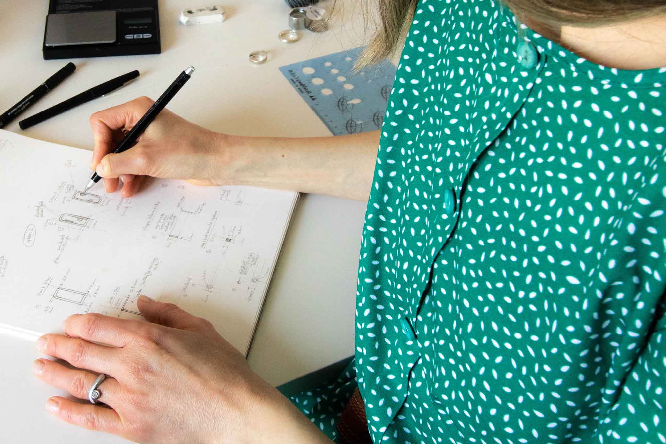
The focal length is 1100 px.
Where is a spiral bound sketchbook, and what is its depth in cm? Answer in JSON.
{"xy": [82, 245], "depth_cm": 85.4}
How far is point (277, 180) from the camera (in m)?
0.908
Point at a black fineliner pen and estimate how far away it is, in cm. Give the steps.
Position in the image: (148, 118)
Edges: (84, 190), (193, 66)
Size in pixels = √((193 − 84)² + (190 − 66)²) = 165 px
Actual size ≈ 13.6 cm
Depth = focal length × actual size ÷ size in pixels = 1100 × 13.6 ÷ 165 = 90.7 cm
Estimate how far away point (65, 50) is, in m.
1.059
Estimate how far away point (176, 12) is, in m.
1.124
